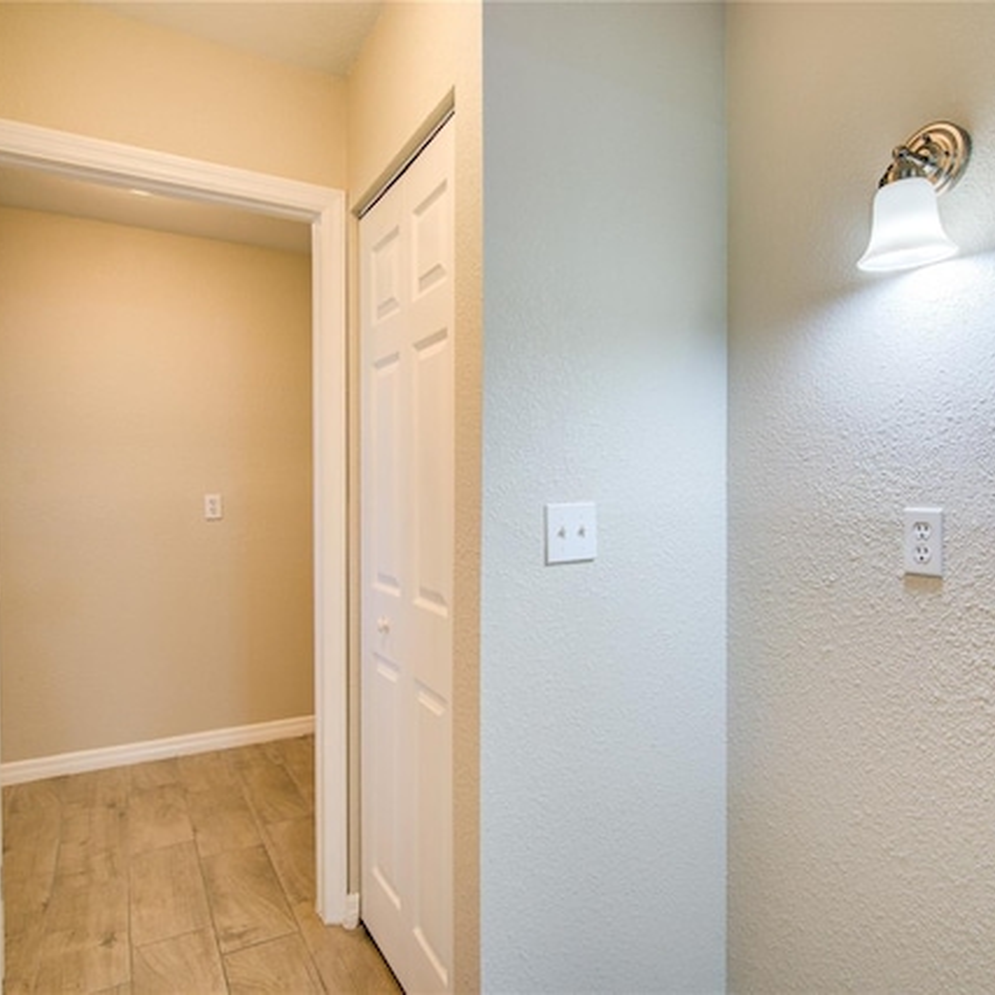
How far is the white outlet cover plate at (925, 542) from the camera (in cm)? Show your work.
Opposite edges: (923, 507), (923, 577)
Real size ≈ 10.9 cm
Size in pixels = 577 − 507 = 70 px
Focal length ≈ 670 px
Distance = focal length × real size ÷ size in pixels = 670 × 10.9 ÷ 70 = 104.3 cm
